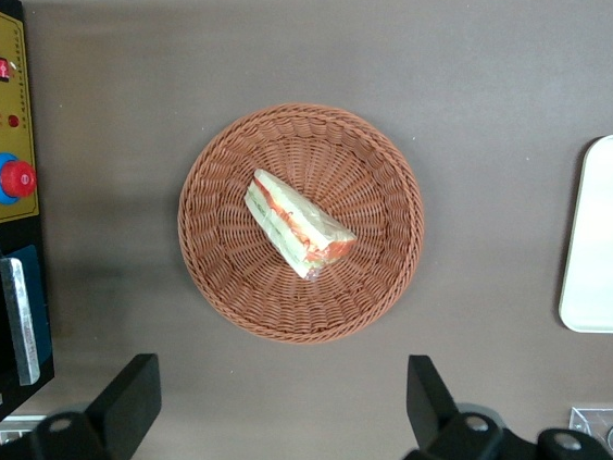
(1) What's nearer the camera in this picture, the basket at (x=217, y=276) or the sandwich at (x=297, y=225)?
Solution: That would be the sandwich.
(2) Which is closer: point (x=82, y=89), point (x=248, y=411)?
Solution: Point (x=82, y=89), it seems.
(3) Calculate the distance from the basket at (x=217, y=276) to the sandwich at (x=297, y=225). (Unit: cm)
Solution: I get 15.3 cm.
